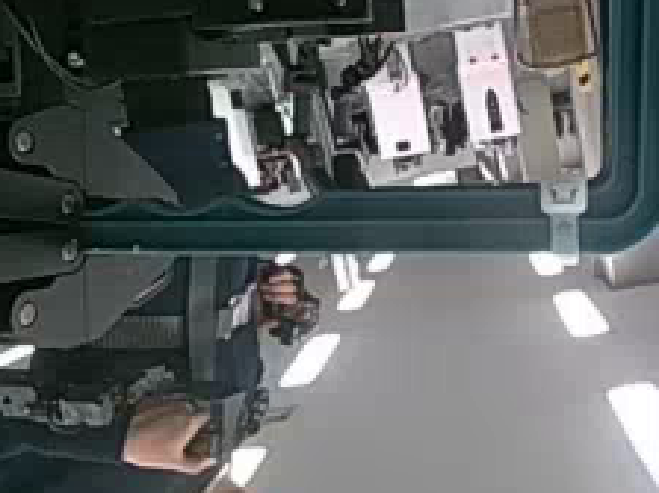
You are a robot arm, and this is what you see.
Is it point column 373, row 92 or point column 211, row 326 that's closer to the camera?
point column 211, row 326
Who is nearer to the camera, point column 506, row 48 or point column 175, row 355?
point column 175, row 355
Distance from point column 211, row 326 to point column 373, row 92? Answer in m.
around 5.25 metres
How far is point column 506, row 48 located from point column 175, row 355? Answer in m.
around 5.43 metres
